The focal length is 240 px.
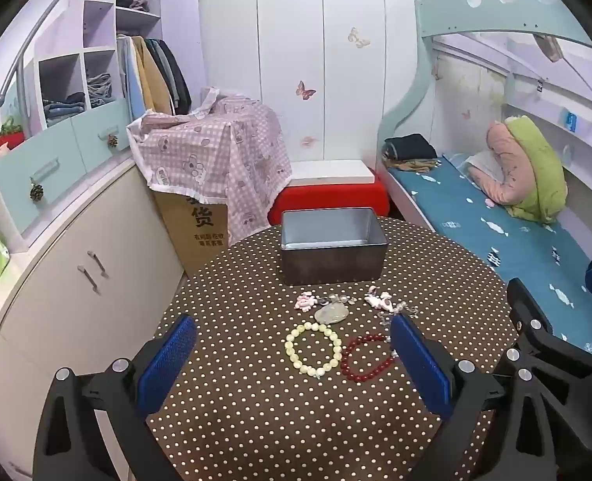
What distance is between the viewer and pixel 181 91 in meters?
1.11

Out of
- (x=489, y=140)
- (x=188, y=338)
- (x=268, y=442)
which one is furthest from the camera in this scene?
(x=489, y=140)

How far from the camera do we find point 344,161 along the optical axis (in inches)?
63.41

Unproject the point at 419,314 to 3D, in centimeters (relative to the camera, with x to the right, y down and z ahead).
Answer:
(17.1, 10.0, 29.1)

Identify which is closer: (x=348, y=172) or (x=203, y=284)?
(x=203, y=284)

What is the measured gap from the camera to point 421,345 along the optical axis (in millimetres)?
78

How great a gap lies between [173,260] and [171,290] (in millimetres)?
161

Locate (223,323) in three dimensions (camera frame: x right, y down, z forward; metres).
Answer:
(-0.098, 0.112, 0.303)

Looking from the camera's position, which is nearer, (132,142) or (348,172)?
(132,142)

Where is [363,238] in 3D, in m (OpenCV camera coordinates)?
(0.120, -0.003, 0.417)

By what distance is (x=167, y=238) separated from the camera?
1111mm

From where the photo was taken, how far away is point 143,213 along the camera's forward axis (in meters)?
0.90

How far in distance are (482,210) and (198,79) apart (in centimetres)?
183.4

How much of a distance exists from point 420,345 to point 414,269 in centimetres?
31.7

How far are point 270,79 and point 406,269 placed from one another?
145.7 centimetres

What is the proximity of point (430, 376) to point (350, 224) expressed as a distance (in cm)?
34.5

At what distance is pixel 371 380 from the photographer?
0.23 metres

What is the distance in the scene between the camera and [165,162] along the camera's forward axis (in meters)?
0.86

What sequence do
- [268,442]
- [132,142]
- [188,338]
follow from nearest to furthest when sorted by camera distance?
[188,338], [268,442], [132,142]

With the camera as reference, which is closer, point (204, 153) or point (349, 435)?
point (349, 435)

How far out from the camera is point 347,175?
1413mm

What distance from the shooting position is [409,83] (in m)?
1.26

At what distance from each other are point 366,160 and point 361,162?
0.266 feet
